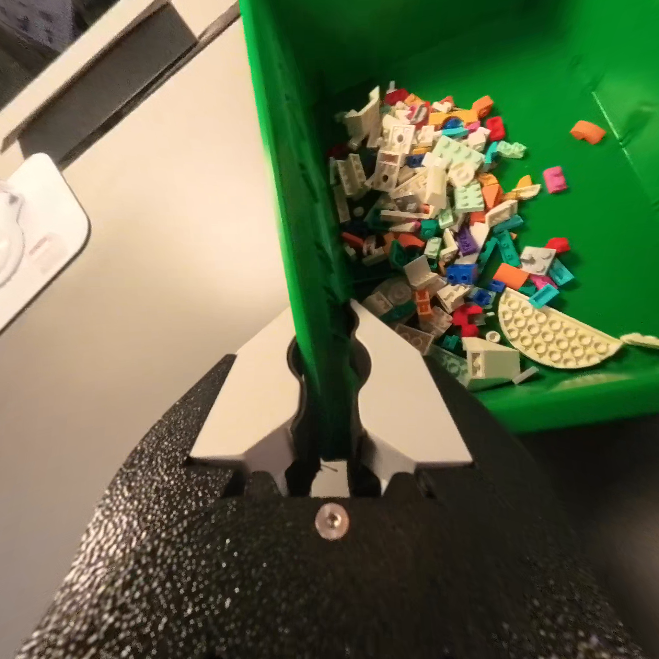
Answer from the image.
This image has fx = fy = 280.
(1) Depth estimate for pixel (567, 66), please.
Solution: ~7.4 in
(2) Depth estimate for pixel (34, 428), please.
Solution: ~10.2 in
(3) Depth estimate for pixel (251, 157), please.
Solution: ~9.9 in
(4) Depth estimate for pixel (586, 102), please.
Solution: ~7.2 in
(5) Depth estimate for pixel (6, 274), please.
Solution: ~11.8 in
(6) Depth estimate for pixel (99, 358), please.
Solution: ~10.0 in
